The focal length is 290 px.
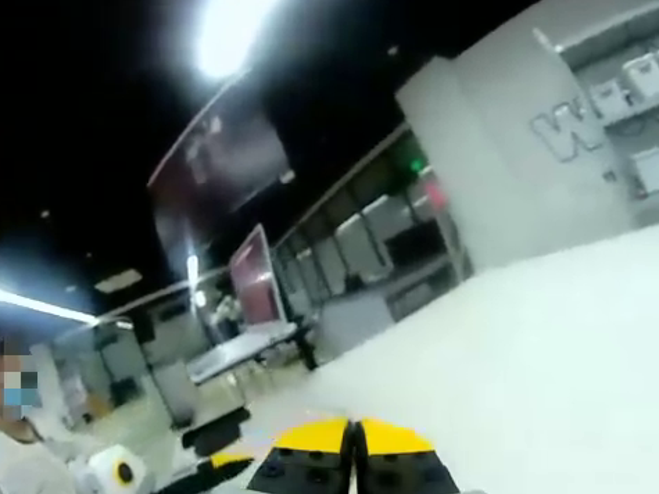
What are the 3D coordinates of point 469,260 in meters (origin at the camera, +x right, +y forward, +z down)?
(1.507, 2.917, 0.116)

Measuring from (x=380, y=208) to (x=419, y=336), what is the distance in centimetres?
362.4

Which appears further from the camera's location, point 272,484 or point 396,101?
point 396,101

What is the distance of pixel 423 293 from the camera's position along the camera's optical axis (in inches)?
99.01

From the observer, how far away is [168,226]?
871 millimetres

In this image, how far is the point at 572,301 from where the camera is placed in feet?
1.318

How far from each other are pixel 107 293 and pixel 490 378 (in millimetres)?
5283

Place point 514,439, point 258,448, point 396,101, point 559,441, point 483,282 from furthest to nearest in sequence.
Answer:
point 396,101, point 483,282, point 258,448, point 514,439, point 559,441

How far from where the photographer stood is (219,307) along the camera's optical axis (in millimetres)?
4378

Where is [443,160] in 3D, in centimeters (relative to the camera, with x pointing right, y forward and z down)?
(121.5, 293.9, -97.2)

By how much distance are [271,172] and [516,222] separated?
105.88 inches

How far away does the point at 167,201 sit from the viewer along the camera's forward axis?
0.860 meters

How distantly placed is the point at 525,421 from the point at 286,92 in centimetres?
313.2

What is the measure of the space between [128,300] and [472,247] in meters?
4.999

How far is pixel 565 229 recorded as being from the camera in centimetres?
216.4

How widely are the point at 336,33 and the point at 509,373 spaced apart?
111.51 inches

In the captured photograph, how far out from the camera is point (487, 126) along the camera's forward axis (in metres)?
2.520

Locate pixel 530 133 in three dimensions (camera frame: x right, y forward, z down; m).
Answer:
(1.957, 2.274, -1.202)

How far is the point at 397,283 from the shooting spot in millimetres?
2421

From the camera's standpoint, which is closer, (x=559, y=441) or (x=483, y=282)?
(x=559, y=441)

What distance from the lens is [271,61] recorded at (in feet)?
7.403

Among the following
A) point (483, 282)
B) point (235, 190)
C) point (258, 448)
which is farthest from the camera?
point (483, 282)

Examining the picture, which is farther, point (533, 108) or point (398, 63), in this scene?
point (398, 63)
